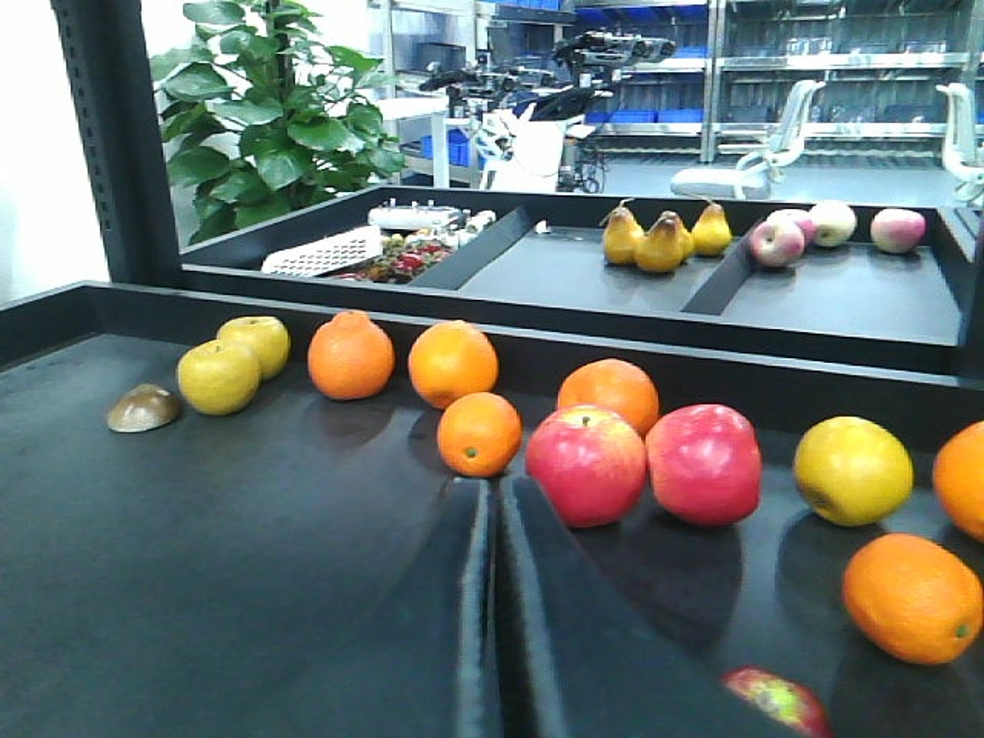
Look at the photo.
Operator: For a straight-on approach to the orange @ x=914, y=598, what lateral and vertical repositioning does the gripper need first?
Options: left: 0.245 m, up: 0.221 m | right: 0.245 m, up: 0.221 m | right: 0.245 m, down: 0.221 m | left: 0.245 m, down: 0.221 m
Robot: right: 0.245 m, down: 0.221 m
Operator: At what distance from the camera does the orange @ x=914, y=598 appear?
Options: 0.803 m | 0.239 m | 0.438 m
Robot: 0.438 m
